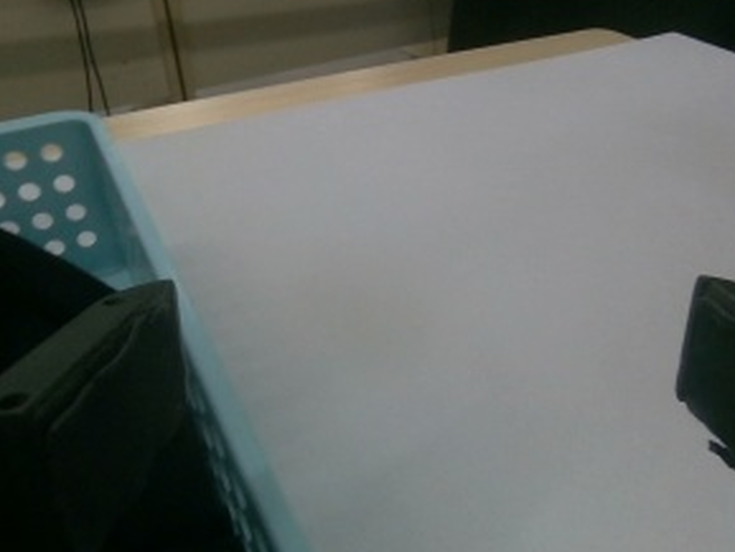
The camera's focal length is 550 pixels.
how far apart the perforated basket wall near (29, 184) and the surface at (375, 141)
Report lengths in inches. Roughly is fine.
9in

Is the surface at (375, 141) nearer to the camera than the perforated basket wall near (29, 184), or the other way round?
the perforated basket wall near (29, 184)

Need depth of the surface at (207, 214) from the camera. Report lengths in inches. Roughly is fine.
13in

Which one is farther, camera-wise: the surface at (237, 72) or the surface at (202, 207)?
the surface at (237, 72)

How far does the camera sit from the surface at (459, 403), in inches? Roughly is fine.
9in

Give the depth of the surface at (245, 220) relative to the camera. Report lengths in inches. Roughly is fine.
13in

